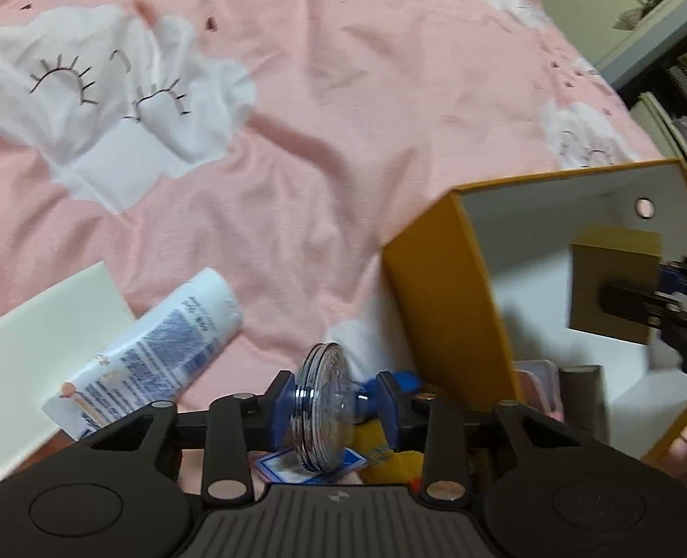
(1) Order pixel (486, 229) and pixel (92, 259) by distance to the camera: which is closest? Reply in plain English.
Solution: Looks like pixel (92, 259).
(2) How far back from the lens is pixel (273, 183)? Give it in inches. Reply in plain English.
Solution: It's roughly 9.7 inches from the lens.
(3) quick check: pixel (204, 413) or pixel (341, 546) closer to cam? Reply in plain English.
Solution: I'd say pixel (341, 546).
